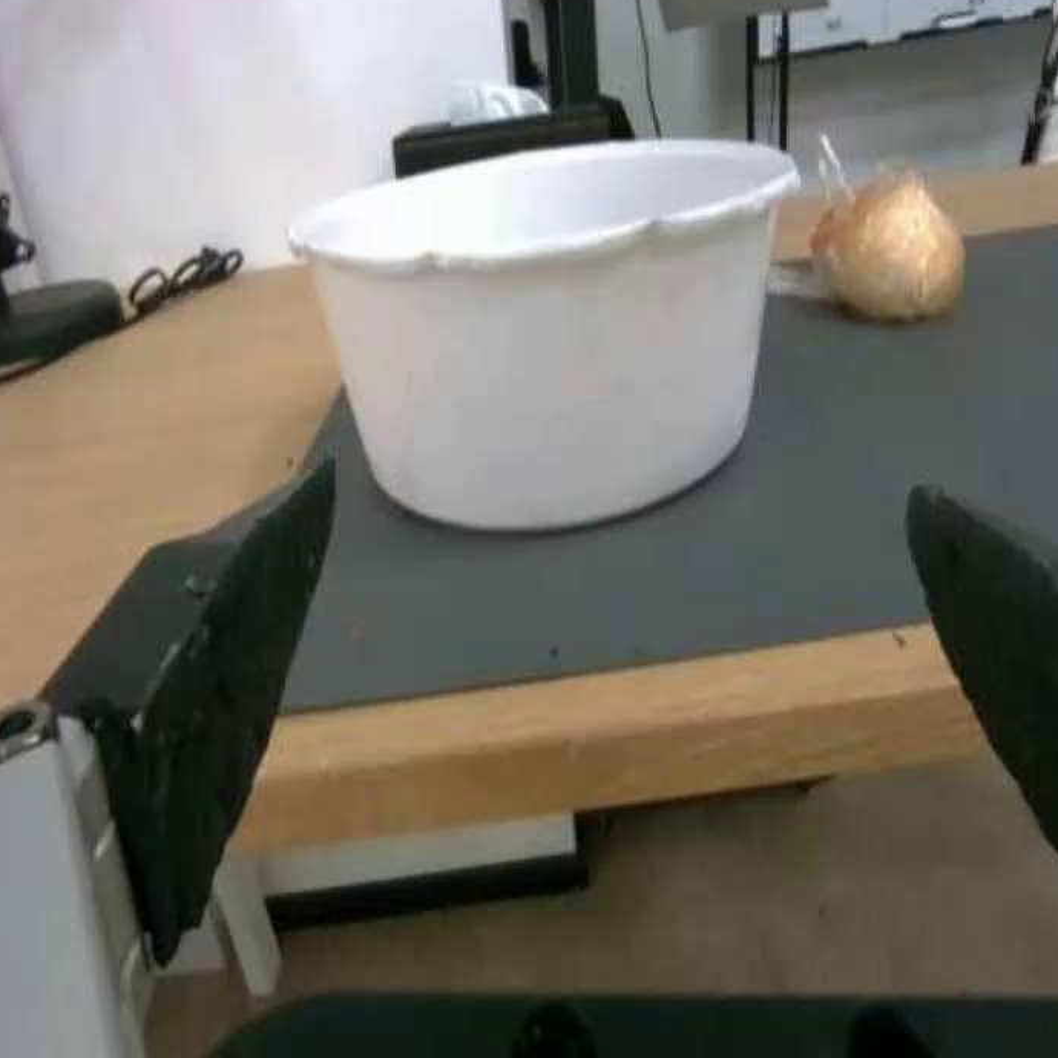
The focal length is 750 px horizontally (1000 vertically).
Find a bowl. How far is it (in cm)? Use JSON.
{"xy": [546, 322], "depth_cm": 25.6}
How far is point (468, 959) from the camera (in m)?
1.081
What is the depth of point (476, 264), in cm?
24.5
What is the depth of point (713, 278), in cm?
27.3
